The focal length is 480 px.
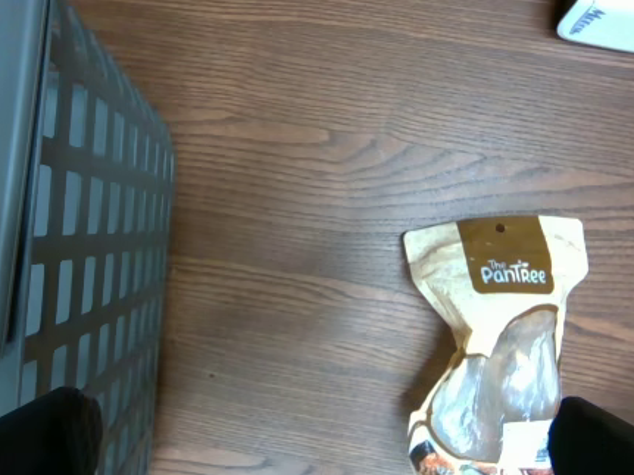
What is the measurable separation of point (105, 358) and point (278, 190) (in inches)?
8.18

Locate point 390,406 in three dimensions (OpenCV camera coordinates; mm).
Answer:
(64, 147, 410)

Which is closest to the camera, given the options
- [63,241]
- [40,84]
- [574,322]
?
[40,84]

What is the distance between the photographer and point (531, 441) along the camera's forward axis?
37.4 centimetres

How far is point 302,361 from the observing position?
0.412 metres

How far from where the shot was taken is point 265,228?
41.3 centimetres

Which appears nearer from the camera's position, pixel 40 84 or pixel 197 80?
pixel 40 84

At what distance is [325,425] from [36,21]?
363mm

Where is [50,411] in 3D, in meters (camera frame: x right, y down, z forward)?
(-0.047, 0.031, 0.083)

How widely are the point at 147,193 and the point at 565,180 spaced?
0.335 metres

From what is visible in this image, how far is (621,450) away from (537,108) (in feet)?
1.268

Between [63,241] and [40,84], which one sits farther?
[63,241]

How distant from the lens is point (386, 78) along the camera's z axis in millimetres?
409

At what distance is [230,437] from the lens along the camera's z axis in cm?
41.5

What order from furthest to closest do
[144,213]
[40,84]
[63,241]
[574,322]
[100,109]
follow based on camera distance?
[574,322]
[144,213]
[100,109]
[63,241]
[40,84]

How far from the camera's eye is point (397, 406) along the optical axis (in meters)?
0.410

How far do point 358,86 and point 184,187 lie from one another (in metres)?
0.172

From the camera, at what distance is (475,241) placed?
1.276 feet

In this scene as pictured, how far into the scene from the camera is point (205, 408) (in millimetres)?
416

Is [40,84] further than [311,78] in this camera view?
No

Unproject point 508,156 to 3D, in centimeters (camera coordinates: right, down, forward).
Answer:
(16.3, -6.9, 40.5)

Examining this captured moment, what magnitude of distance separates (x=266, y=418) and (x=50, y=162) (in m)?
0.308

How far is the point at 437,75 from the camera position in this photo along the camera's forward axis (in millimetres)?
407
